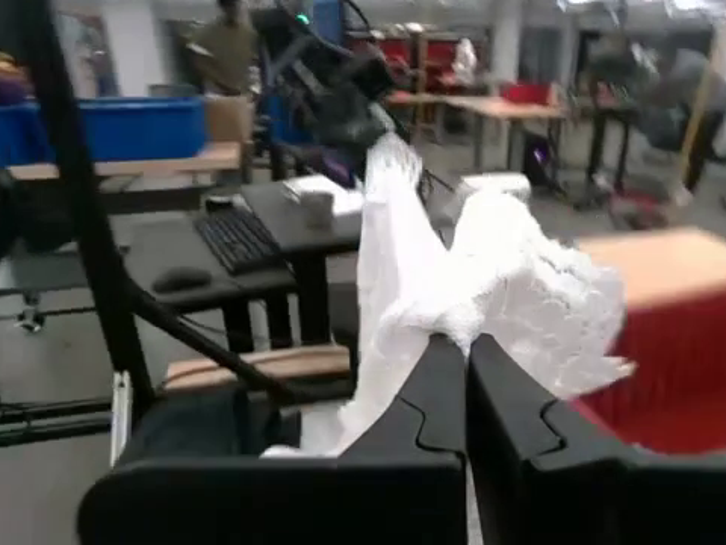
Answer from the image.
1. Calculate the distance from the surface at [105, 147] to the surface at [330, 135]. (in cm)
195.9
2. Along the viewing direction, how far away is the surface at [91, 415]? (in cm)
92.6
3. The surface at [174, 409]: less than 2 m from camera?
yes
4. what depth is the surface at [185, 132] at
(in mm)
2148
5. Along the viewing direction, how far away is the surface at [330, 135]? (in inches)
20.0
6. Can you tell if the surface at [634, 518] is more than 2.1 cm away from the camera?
yes
